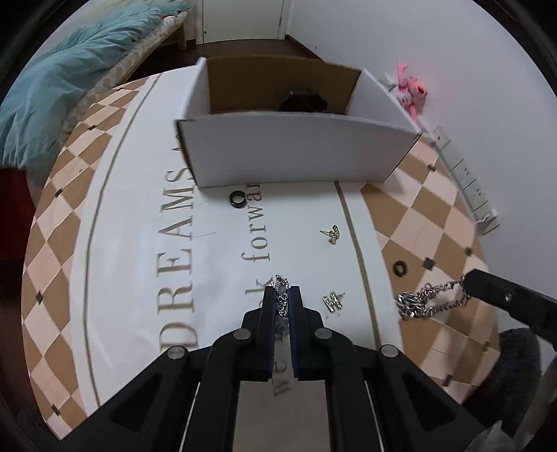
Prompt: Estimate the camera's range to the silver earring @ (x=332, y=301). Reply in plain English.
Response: It's roughly 14.0 cm from the lens.

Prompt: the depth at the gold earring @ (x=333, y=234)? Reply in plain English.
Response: The depth is 16.2 cm.

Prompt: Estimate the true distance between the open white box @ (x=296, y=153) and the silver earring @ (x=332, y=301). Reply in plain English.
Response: 10.8 cm or so.

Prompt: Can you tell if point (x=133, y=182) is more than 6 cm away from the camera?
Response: yep

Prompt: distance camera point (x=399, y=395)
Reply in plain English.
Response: Looks like 4.3 cm.

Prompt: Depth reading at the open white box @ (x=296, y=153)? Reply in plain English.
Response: 14.4 cm, roughly.

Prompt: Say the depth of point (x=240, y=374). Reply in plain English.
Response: Looks like 6.4 cm.

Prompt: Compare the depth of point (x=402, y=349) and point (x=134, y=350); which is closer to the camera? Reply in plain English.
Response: Looks like point (x=134, y=350).

